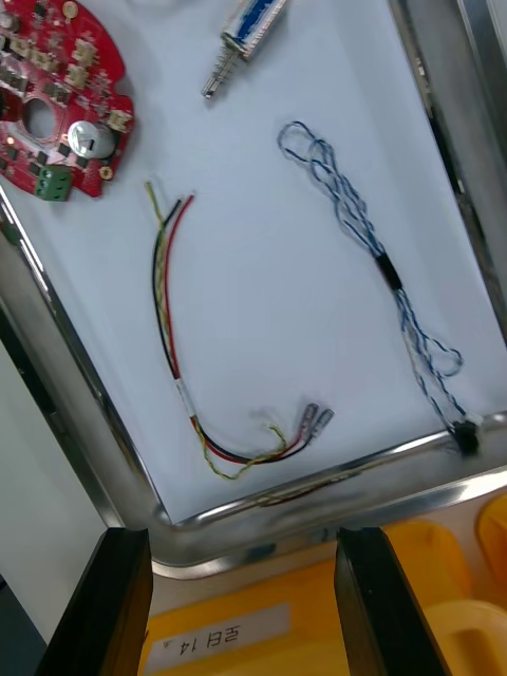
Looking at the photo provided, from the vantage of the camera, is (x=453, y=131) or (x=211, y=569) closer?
(x=453, y=131)

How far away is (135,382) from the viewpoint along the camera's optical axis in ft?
0.79

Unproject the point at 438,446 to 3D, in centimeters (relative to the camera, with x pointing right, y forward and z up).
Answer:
(10.5, 22.4, -5.9)

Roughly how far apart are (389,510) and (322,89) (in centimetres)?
20.9

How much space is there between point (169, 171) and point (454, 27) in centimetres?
13.6

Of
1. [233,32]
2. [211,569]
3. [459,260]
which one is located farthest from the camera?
[211,569]

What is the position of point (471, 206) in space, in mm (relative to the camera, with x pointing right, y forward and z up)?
(109, 199, 63)

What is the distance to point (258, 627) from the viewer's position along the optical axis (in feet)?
0.77

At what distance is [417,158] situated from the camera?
0.653 feet

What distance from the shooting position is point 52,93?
19.8 cm

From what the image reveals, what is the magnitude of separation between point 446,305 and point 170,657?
254mm

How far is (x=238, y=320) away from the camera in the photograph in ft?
0.74

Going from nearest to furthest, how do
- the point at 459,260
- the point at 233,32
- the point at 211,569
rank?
the point at 233,32
the point at 459,260
the point at 211,569

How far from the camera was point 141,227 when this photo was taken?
0.718 ft

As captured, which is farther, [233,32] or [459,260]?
[459,260]

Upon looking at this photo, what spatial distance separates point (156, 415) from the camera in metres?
0.24

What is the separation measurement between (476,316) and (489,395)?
4.5cm

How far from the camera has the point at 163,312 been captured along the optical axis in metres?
0.23

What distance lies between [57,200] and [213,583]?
0.25 metres

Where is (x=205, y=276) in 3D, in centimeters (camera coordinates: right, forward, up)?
(-2.1, 22.1, 3.3)

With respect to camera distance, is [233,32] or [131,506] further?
[131,506]

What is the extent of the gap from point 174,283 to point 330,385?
10.1cm

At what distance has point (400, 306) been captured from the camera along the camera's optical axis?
8.49 inches
